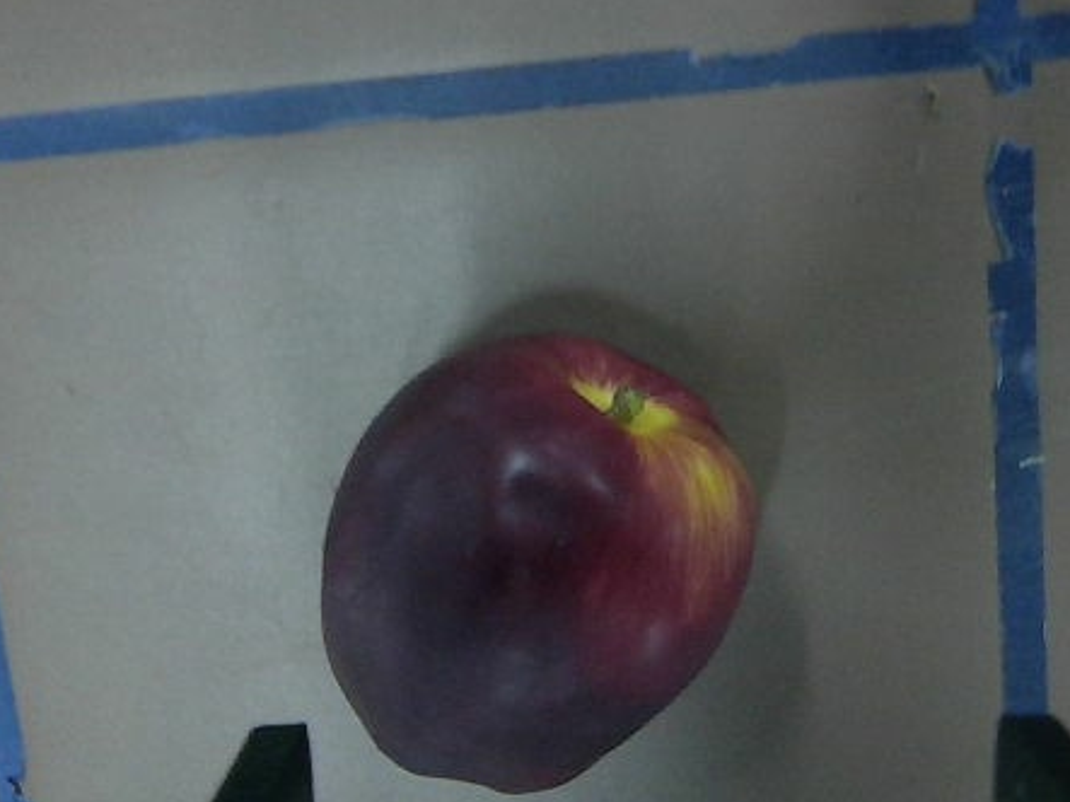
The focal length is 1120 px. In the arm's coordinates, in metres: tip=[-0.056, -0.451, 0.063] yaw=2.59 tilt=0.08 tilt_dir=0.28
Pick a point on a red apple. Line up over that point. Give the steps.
Red apple: pixel (535, 593)
Spot straight below the gripper: (643, 643)
Offset right in the picture ≈ -0.018 m
Offset up in the picture ≈ 0.010 m
Picture right, in the arm's axes = (cos(yaw), sin(yaw)) = (cos(2.59), sin(2.59)) = (-0.852, 0.524)
Picture up, in the arm's axes = (-sin(yaw), cos(yaw)) = (-0.524, -0.852)
Move = offset right × picture right + offset up × picture up = -0.018 × (-0.852, 0.524) + 0.010 × (-0.524, -0.852) = (0.010, -0.018) m
Target = tip + move = (-0.056, -0.451) + (0.010, -0.018) = (-0.046, -0.469) m
Length of the move = √(0.010² + (-0.018)²) = 0.021 m
Lined up to begin with (within 0.02 m)? 0.021 ≥ 0.02, so no
